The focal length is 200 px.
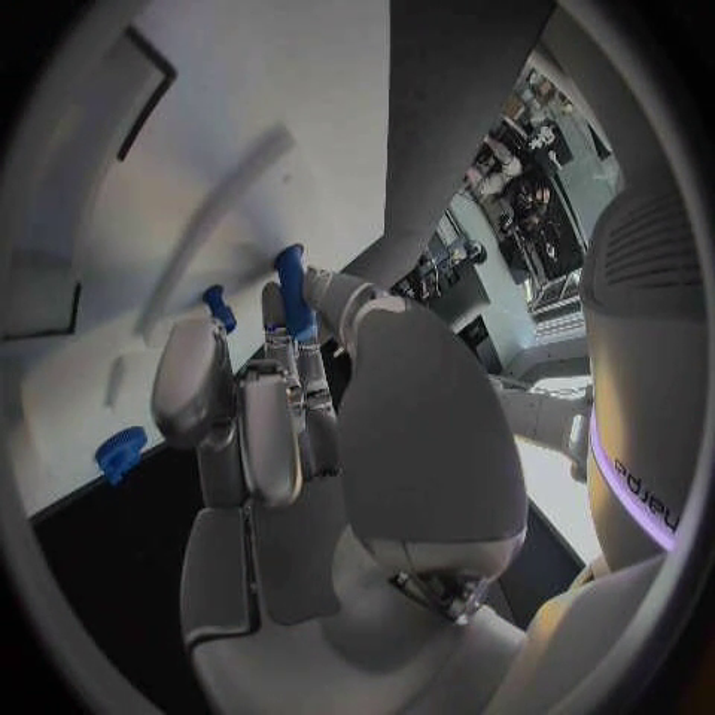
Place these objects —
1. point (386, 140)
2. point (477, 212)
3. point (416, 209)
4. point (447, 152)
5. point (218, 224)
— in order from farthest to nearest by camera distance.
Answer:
point (477, 212) > point (416, 209) > point (447, 152) > point (386, 140) > point (218, 224)

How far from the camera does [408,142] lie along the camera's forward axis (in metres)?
0.100

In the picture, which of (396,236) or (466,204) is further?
(466,204)

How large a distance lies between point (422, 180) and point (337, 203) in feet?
0.332

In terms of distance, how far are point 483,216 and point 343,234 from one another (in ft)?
10.078

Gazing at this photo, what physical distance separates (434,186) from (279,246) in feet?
0.576

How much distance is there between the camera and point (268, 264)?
11.0 cm

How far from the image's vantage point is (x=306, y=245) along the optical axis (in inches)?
4.91

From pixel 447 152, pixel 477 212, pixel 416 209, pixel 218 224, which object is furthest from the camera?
pixel 477 212

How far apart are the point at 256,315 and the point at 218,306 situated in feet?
0.223

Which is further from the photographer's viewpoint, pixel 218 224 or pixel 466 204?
pixel 466 204

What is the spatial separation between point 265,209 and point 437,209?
9.99 inches

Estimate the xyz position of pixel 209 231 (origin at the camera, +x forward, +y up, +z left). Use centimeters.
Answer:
(6.2, 4.0, 5.7)

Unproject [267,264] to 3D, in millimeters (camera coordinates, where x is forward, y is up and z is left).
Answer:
(109, 44, 51)

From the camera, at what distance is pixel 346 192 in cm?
10.7

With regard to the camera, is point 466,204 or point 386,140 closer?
point 386,140

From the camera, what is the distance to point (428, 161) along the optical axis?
12.9 cm

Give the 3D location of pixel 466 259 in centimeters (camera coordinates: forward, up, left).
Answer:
(132.5, 59.6, -88.5)

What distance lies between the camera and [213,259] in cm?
7.4

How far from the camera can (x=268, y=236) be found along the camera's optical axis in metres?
0.092

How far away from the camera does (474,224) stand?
218.0cm

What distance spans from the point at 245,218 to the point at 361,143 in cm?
6.4

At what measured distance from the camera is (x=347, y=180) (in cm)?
9.9
